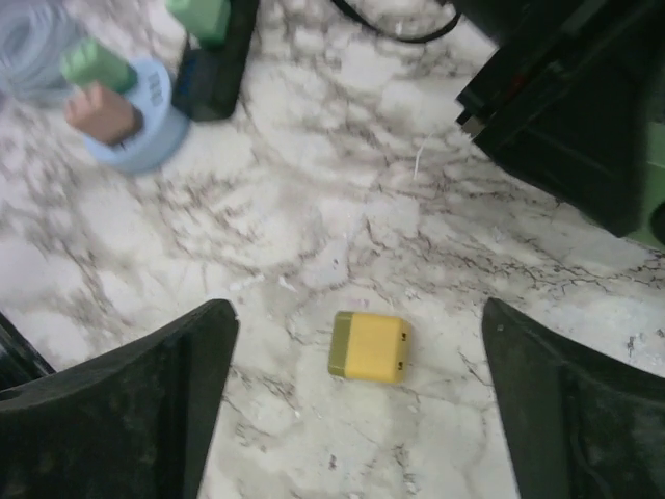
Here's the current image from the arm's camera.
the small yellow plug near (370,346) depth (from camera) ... 27.5 centimeters.
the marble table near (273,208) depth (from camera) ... 36.8 centimeters.
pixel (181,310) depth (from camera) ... 38.1 centimeters.
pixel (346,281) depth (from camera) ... 32.3 centimeters.
